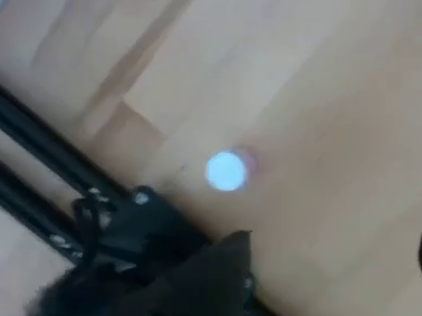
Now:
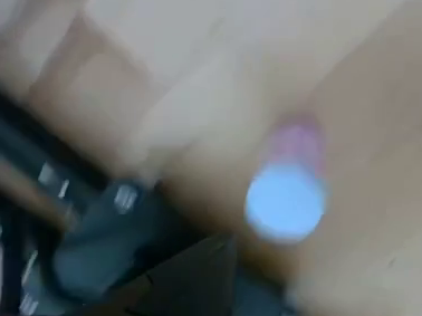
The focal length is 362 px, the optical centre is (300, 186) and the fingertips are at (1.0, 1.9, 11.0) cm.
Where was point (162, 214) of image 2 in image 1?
[163, 207]
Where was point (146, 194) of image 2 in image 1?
[154, 197]
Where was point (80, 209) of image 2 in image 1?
[113, 209]
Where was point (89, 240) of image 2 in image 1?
[118, 229]
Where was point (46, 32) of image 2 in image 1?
[102, 112]
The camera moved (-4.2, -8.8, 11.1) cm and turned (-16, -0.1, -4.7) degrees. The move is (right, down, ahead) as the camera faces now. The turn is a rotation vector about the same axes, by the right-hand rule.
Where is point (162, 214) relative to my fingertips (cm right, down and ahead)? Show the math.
In image 1: (163, 207)
Lens distortion: small
With the camera's turn undone = (163, 207) rotated by (16, 0.1, 4.7) degrees = (163, 93)
Disparity in y = 93 - 214 = -121 px
Pixels from centre = 93 - 186 = -93 px
Depth = (focal length * move down - pixels from centre * move ahead) / disparity = (362 * (-8.8) - (-93) * 11.1) / (-121) = (-3185.6 - (-1032.3)) / (-121) = -2153.3 / (-121) = 17.8 cm
Right of the camera = (x - centre x) * depth / focal length = (162 - 300) * 17.8 / 362 = -6.8 cm
Down from the camera = (y - centre y) * depth / focal length = (214 - 186) * 17.8 / 362 = 1.4 cm
Offset = (right, down, depth) - fingertips = (-6.8, 1.4, 17.8) - (1.0, 1.9, 11.0) = (-7.8, -0.5, 6.8) cm
Is that point where the fingertips would close? no
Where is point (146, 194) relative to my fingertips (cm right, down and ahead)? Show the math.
In image 1: (154, 197)
Lens distortion: small
With the camera's turn undone = (154, 197) rotated by (16, 0.1, 4.7) degrees = (153, 81)
Disparity in y = 81 - 194 = -113 px
Pixels from centre = 81 - 186 = -105 px
Depth = (focal length * move down - pixels from centre * move ahead) / disparity = (362 * (-8.8) - (-105) * 11.1) / (-113) = (-3185.6 - (-1165.5)) / (-113) = -2020.1 / (-113) = 17.9 cm
Right of the camera = (x - centre x) * depth / focal length = (146 - 300) * 17.9 / 362 = -7.6 cm
Down from the camera = (y - centre y) * depth / focal length = (194 - 186) * 17.9 / 362 = 0.4 cm
Offset = (right, down, depth) - fingertips = (-7.6, 0.4, 17.9) - (1.0, 1.9, 11.0) = (-8.6, -1.5, 6.9) cm
Is that point where the fingertips would close? no
